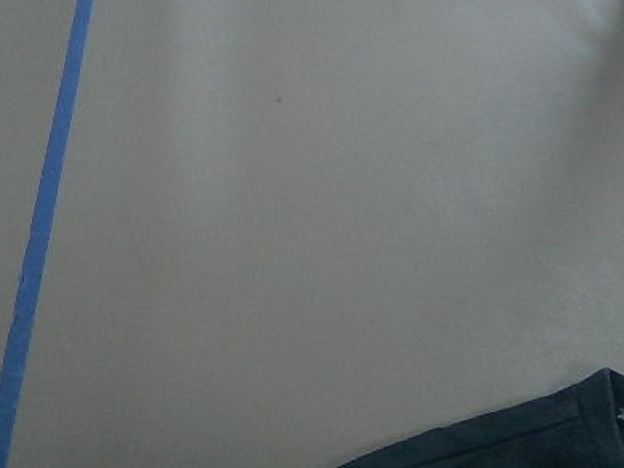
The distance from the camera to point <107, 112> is 0.42 m.
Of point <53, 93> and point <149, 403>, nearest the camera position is point <149, 403>.
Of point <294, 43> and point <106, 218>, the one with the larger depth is point <294, 43>.
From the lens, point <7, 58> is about 0.44 m away.
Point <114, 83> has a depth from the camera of 0.43 m.
